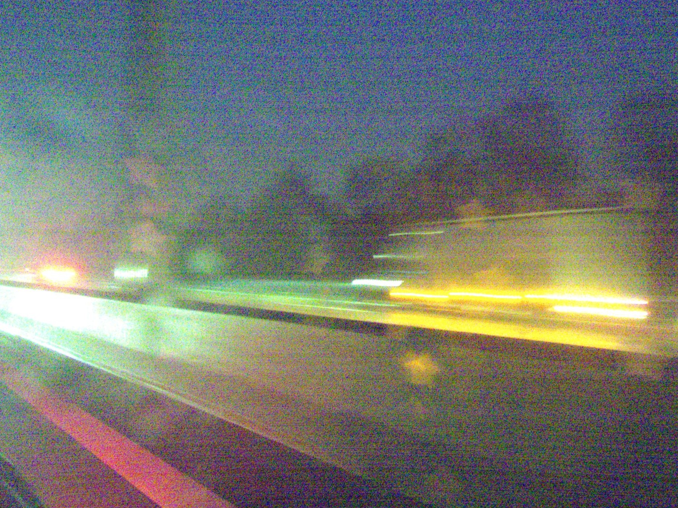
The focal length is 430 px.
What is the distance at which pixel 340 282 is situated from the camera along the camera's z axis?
41008 millimetres

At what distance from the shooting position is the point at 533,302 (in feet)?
46.6

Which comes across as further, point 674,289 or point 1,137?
point 674,289

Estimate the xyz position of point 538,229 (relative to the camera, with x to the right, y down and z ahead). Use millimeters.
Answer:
(6586, -791, 14180)

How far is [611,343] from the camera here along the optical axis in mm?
12872

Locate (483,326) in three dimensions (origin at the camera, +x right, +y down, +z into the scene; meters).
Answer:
(5.11, 2.50, 15.21)

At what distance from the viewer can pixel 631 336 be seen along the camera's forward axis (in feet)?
40.4

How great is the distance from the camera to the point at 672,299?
38.3 feet

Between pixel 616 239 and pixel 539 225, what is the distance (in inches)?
88.9

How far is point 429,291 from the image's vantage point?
1706cm

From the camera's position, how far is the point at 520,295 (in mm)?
14459

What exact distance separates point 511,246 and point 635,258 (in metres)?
3.57

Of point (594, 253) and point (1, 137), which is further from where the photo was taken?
point (594, 253)

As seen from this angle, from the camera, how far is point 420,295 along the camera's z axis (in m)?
17.4

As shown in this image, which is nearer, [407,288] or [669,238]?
[669,238]

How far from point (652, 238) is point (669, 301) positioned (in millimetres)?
1747

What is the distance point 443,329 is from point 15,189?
16301mm

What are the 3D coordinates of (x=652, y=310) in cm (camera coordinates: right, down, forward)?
(907, 160, 1240)

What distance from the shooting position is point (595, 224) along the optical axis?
13.1 m

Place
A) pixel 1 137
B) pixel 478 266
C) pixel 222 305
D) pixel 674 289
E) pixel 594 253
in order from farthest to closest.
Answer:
1. pixel 478 266
2. pixel 594 253
3. pixel 674 289
4. pixel 222 305
5. pixel 1 137

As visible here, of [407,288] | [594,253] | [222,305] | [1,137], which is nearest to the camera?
[1,137]

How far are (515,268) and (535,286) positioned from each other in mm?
887

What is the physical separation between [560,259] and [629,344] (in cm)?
301
